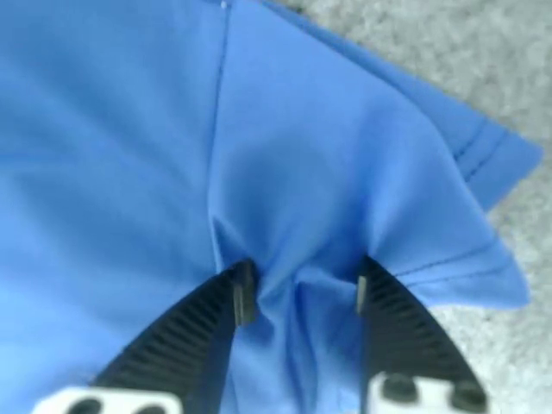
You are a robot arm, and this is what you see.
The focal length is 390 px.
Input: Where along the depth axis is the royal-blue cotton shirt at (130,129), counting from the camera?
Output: Around 104 mm.
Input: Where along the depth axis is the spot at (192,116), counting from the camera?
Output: Around 102 mm.
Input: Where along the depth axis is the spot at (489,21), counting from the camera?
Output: Around 95 mm.
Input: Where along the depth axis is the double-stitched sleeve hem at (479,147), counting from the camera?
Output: Around 101 mm.
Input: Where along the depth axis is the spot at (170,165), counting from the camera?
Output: Around 108 mm.
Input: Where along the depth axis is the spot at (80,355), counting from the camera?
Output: Around 134 mm.
